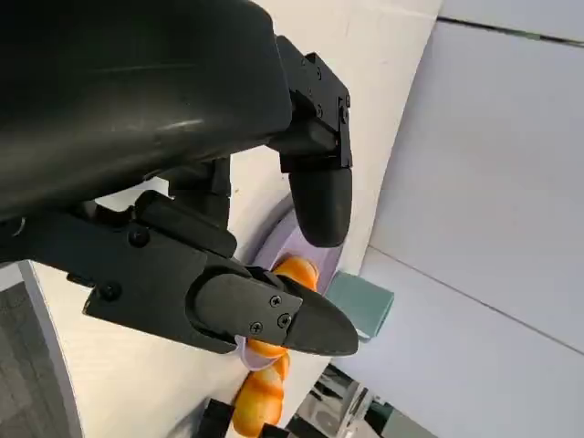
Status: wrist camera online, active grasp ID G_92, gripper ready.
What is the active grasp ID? The active grasp ID is G_92.
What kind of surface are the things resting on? They are on a pale, cream-coloured tabletop.
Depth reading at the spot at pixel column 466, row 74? 18.8 in
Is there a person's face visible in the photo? No, there is no face in view.
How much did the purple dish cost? Can't tell from a photo.
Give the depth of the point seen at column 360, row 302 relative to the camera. 20.6 in
